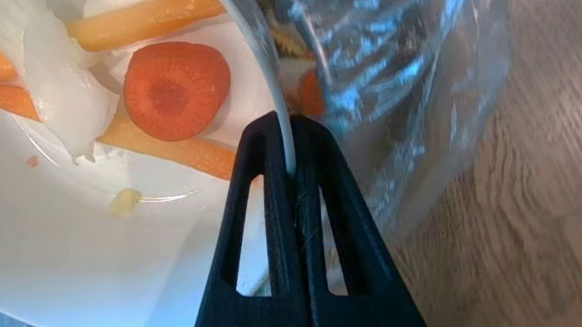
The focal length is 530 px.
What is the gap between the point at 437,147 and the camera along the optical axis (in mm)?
492

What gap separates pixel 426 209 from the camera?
505 millimetres

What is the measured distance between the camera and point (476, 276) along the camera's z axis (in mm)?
504

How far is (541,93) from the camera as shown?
45.8 centimetres

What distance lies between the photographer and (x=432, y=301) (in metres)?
0.520

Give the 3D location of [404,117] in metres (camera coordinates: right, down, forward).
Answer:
(0.101, -0.042, 0.493)

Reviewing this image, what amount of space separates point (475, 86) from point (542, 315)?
0.695 ft

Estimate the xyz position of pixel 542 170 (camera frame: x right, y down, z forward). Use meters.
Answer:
(0.212, 0.006, 0.470)

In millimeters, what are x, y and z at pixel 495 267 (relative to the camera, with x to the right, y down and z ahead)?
(182, 93, 497)

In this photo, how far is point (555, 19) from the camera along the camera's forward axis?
0.443m

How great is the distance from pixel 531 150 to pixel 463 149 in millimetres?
54

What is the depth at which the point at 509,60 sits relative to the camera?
1.509 ft

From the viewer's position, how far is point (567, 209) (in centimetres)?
47.0

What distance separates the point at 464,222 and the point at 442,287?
2.64 inches

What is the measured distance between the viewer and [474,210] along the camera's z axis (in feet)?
1.618

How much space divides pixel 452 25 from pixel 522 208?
0.171m

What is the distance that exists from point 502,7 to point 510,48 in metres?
0.035

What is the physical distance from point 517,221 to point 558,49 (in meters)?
0.150
